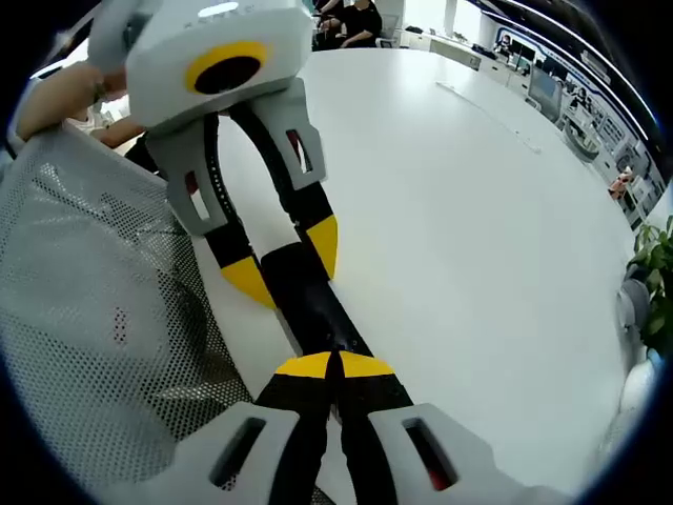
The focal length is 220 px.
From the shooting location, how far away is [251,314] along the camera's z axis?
15.1cm

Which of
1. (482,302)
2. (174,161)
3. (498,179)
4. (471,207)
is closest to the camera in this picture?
(174,161)

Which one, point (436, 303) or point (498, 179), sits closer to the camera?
point (436, 303)

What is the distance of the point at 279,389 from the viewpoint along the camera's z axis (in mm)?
67

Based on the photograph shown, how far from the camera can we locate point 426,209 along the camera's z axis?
0.192 metres

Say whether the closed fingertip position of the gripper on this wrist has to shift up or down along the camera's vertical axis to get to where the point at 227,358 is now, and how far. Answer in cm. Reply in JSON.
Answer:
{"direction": "down", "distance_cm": 2.5}

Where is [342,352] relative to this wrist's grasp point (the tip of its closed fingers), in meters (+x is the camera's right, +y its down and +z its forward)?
(-0.007, -0.005, -0.023)

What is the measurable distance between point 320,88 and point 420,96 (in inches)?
7.60

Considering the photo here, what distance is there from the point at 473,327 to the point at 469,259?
2.35 inches

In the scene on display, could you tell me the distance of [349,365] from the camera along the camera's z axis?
0.294 feet

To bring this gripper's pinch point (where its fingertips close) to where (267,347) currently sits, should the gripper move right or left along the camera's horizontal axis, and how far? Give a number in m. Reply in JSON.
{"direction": "left", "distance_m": 0.057}

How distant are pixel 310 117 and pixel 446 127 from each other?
20.5cm

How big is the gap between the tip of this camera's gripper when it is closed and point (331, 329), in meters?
0.016

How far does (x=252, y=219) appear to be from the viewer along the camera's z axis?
0.624ft

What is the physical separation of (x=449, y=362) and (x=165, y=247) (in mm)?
262

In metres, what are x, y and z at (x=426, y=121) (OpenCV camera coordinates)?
(0.141, -0.201, 0.275)

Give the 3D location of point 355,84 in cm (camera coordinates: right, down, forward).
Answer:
(4.3, -33.4, 34.5)

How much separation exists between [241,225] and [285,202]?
0.028m

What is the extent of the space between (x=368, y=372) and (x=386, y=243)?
0.114m

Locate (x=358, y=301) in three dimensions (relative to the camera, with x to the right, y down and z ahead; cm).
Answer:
(1.7, 3.4, 15.5)

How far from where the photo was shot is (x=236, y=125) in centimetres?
27.9

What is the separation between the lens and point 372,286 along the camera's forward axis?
0.524 feet

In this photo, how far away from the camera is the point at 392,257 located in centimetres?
17.0

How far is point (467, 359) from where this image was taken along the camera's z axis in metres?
0.129

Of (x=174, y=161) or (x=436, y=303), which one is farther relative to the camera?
(x=436, y=303)

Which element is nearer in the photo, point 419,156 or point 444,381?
point 444,381

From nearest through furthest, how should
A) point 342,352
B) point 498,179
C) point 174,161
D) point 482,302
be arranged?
point 174,161, point 342,352, point 482,302, point 498,179
